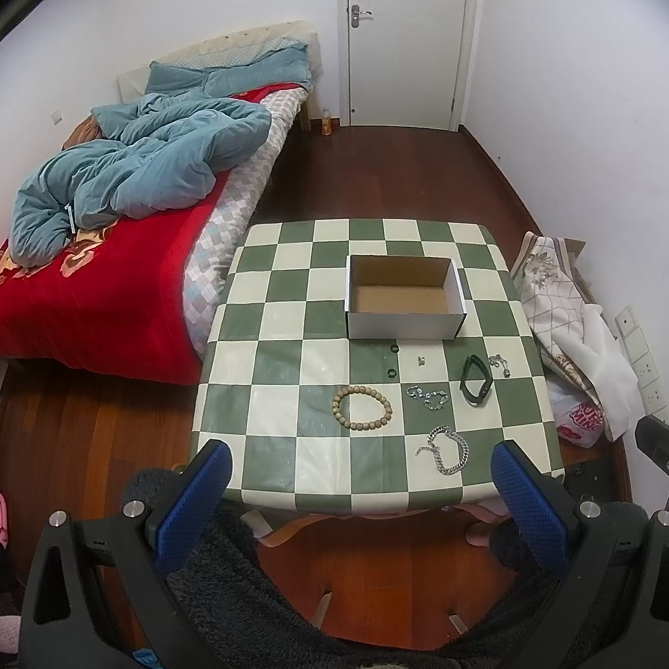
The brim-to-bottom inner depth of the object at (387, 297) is 6.8 cm.
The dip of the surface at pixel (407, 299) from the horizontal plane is 1 degree.
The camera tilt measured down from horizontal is 57 degrees.
